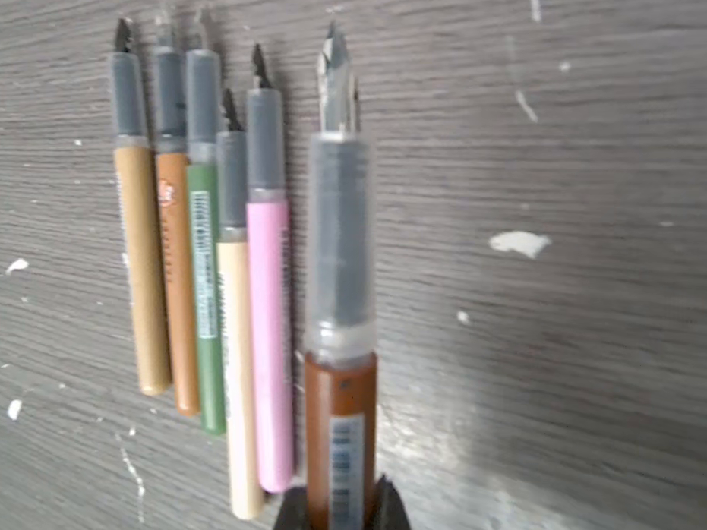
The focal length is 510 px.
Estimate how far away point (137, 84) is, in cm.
17.9
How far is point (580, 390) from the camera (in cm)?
11.6
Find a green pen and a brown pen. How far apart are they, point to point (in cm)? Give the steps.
Green pen: pixel (201, 61), depth ≈ 15.8 cm
Brown pen: pixel (171, 118), depth ≈ 16.5 cm
Offset across the image ≈ 1.9 cm
Depth offset = 16.5 - 15.8 = 0.7 cm
Straight-line distance = sqrt(offset across the image^2 + depth offset^2) = sqrt(1.9^2 + 0.7^2) = 2.0 cm
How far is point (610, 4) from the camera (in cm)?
11.1
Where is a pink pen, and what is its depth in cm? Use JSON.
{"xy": [267, 210], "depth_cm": 14.7}
